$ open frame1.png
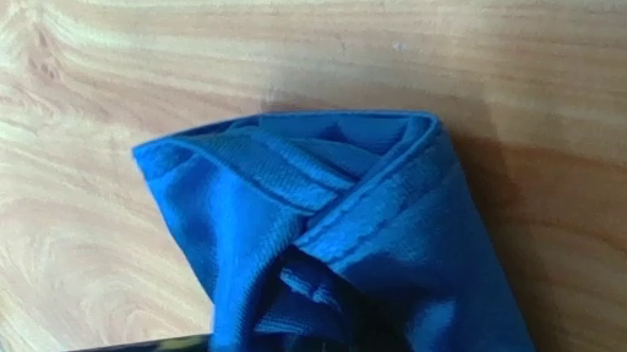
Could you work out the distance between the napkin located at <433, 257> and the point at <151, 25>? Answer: 4.5 inches
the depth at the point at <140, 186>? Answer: 9.3 inches
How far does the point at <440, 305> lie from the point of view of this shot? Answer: 4.6 inches
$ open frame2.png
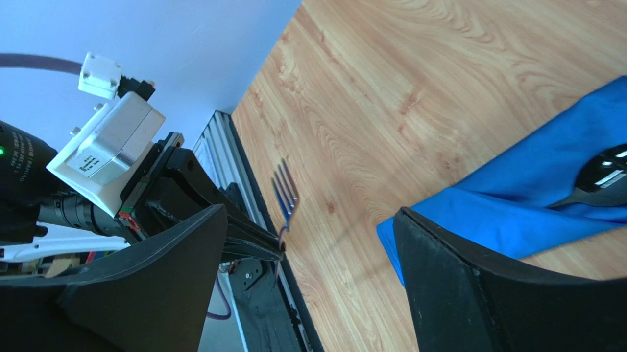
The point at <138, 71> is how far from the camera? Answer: 23.9 inches
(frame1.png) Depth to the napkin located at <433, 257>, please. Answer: 4.6 inches
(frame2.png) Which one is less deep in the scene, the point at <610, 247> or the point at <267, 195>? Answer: The point at <610, 247>
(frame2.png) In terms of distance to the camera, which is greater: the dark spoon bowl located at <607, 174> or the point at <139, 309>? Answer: The dark spoon bowl located at <607, 174>
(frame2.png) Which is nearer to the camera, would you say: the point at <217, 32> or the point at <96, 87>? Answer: The point at <96, 87>
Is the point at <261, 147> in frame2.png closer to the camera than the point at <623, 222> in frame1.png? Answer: No
